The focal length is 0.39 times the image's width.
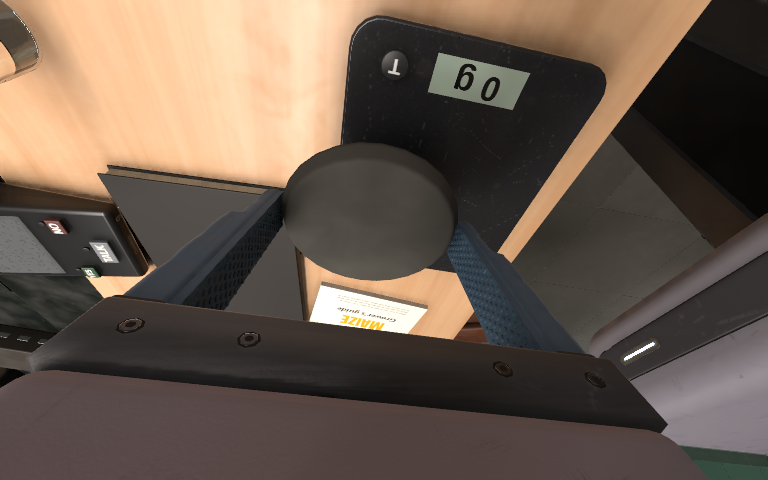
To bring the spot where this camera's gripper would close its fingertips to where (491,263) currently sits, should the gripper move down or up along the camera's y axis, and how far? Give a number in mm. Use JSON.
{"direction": "down", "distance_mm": 23}

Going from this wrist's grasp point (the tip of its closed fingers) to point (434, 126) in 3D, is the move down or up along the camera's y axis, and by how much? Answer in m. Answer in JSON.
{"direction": "up", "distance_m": 0.071}

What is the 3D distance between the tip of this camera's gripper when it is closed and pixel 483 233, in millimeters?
143

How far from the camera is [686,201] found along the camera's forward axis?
0.422m

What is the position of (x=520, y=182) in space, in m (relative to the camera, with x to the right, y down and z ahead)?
(0.112, -0.047, 0.260)

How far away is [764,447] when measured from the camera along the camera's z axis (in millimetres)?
264

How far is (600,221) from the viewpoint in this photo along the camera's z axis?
4.239 feet

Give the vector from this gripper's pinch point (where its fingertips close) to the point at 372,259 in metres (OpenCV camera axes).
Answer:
(0.002, 0.025, 0.007)

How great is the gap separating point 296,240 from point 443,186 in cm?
9.9

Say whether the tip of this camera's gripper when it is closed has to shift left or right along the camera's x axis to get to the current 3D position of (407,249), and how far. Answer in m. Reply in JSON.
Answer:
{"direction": "right", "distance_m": 0.025}

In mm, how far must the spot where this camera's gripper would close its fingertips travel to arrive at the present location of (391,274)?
43

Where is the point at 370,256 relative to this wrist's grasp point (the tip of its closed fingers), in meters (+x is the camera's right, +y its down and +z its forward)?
(0.000, 0.022, 0.005)

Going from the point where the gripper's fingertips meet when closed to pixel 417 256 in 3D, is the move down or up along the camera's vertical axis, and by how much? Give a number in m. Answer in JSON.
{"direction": "down", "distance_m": 0.022}

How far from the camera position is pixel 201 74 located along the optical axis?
0.748 ft

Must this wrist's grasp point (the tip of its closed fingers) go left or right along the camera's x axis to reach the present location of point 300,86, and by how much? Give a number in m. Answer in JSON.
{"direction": "left", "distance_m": 0.051}

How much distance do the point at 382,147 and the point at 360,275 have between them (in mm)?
101

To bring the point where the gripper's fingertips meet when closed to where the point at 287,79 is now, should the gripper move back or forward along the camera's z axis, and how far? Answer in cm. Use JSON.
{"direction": "forward", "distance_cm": 2.0}

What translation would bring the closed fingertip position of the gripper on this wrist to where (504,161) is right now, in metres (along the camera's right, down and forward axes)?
(0.104, -0.050, 0.039)

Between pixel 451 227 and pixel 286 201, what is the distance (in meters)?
0.098

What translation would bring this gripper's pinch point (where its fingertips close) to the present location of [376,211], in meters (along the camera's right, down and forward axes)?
(0.005, -0.005, -0.025)
